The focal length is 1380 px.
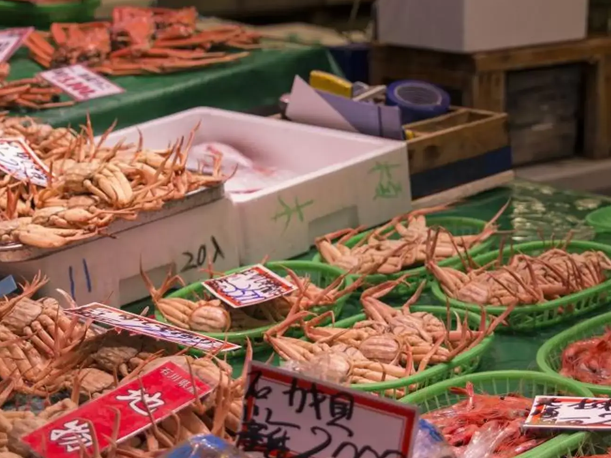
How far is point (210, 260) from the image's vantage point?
10.0ft

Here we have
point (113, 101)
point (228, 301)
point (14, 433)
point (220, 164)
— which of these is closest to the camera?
point (14, 433)

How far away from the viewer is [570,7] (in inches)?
166

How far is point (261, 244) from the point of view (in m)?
3.15

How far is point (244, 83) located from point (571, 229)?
4.92ft

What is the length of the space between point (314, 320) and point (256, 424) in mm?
750

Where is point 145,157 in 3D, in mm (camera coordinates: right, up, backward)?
(-367, 163, -3146)

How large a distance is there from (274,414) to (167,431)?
0.28 metres

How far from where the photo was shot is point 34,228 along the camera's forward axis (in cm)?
279

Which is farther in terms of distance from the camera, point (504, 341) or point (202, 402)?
point (504, 341)

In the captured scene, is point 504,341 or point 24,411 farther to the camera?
point 504,341

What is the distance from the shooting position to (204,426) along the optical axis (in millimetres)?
2187

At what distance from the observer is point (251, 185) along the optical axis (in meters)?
3.37

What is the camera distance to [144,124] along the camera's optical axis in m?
3.70

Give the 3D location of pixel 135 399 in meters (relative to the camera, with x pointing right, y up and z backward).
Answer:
(-0.26, -0.26, -2.13)

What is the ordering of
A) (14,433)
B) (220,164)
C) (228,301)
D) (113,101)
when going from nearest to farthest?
(14,433) → (228,301) → (220,164) → (113,101)

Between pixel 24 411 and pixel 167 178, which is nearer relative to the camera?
pixel 24 411

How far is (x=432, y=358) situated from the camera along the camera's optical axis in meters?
2.55

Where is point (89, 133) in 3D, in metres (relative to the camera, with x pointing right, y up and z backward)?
(-0.54, 0.24, -3.44)

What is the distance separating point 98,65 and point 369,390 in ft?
8.20

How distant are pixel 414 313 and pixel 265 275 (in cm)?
32

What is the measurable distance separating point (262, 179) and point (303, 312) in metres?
0.78

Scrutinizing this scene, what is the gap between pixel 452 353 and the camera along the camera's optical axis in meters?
2.54
